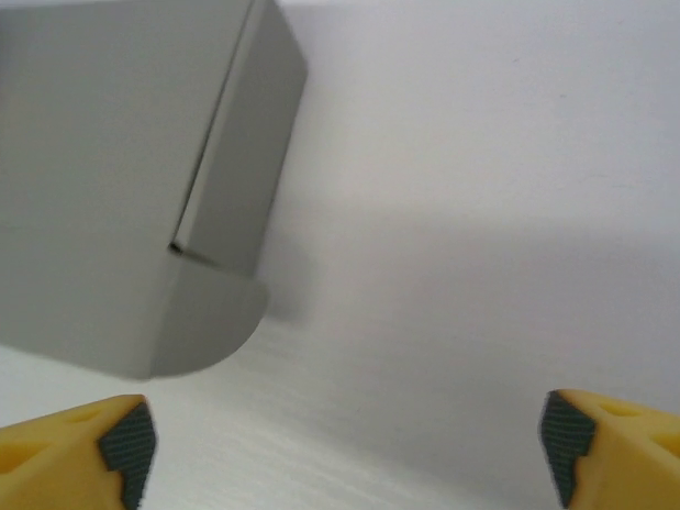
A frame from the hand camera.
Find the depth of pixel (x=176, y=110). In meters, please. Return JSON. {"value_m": 0.14}
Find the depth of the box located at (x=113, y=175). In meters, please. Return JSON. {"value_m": 0.14}
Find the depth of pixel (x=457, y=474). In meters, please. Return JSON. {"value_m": 0.13}
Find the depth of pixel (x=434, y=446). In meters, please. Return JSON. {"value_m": 0.14}
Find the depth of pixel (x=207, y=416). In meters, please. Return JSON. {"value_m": 0.16}
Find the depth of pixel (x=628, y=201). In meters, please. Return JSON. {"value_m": 0.14}
